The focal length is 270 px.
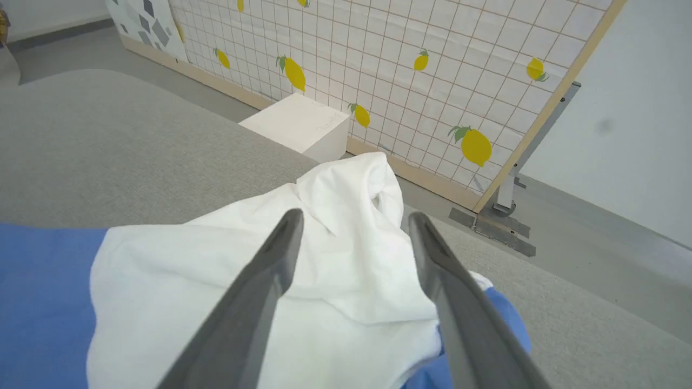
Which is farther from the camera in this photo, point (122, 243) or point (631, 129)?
point (631, 129)

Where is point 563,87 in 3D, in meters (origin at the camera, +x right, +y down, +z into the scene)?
(0.440, -0.214, 0.519)

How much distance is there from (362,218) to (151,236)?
0.511 ft

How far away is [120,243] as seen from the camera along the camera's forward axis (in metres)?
0.191

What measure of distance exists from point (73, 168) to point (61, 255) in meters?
0.139

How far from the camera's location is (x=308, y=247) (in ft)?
0.657

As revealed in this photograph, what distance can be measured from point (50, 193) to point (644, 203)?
1205 millimetres

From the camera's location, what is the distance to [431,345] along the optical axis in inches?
6.46

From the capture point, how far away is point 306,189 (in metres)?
0.232

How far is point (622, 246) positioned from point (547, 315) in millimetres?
878

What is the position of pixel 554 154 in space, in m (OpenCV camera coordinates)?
(0.605, -0.112, 0.751)

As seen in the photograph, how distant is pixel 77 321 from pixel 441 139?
2.448 feet

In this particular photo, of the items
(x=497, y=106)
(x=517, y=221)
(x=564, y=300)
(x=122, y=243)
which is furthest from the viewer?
(x=517, y=221)

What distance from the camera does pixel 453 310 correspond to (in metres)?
0.071

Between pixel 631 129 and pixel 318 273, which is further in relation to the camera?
pixel 631 129

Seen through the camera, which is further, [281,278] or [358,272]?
[358,272]

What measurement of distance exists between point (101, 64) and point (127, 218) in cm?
149.2

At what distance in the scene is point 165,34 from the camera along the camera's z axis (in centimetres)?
108.1

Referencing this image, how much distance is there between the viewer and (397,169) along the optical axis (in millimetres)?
858

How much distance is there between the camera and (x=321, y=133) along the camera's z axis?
0.752m

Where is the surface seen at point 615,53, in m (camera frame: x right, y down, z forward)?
(0.608, -0.314, 0.563)

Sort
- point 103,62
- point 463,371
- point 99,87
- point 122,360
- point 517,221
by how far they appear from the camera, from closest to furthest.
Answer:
1. point 463,371
2. point 122,360
3. point 99,87
4. point 517,221
5. point 103,62

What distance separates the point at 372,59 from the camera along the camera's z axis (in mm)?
695
